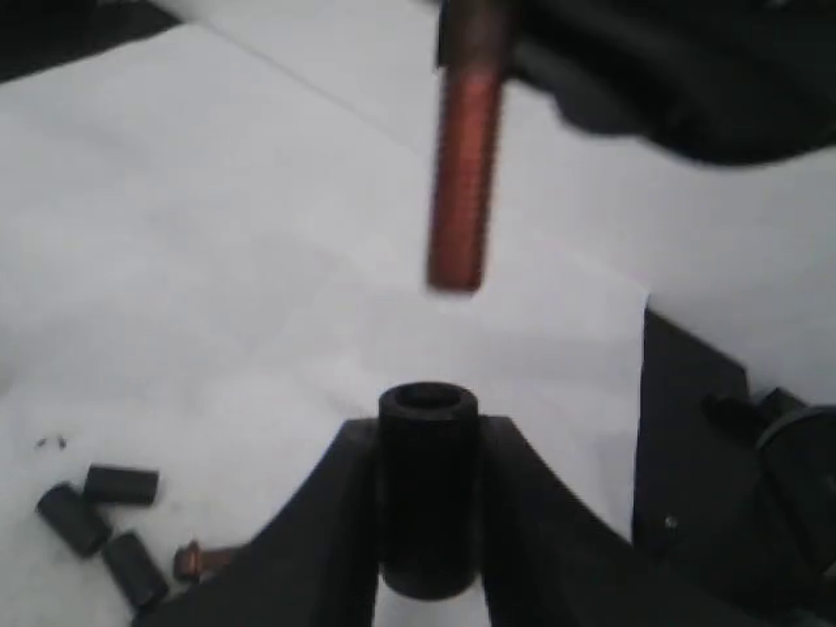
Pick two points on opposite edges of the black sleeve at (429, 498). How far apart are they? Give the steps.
Physical span ≈ 3.5 cm
Edge pixels: (429, 382), (429, 600)
Span in pixels = 600 - 382 = 218 px
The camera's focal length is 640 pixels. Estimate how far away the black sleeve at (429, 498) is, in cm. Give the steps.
Depth = focal length × physical span / span in pixels = 640 × 3.5 / 218 = 10.3 cm
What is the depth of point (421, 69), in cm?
65.6
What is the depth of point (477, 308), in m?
0.572
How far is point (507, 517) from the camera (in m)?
0.086
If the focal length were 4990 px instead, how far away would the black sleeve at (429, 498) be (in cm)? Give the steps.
Depth = focal length × physical span / span in pixels = 4990 × 3.5 / 218 = 80.1 cm
